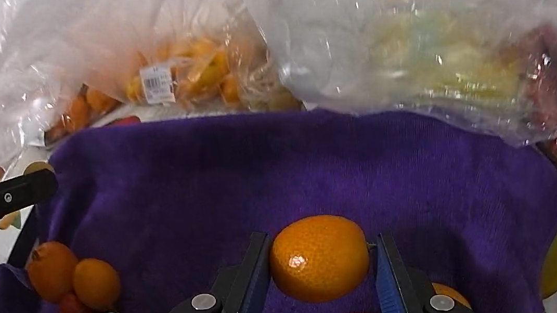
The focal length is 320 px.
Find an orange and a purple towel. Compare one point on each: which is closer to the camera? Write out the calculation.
Orange: at (320, 258), depth ~ 10.1 cm
Purple towel: at (296, 171), depth ~ 20.3 cm
Comparison: 10.1 < 20.3
Closer: orange
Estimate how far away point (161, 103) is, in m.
0.279
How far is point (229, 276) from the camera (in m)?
0.090
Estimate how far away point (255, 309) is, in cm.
8.4
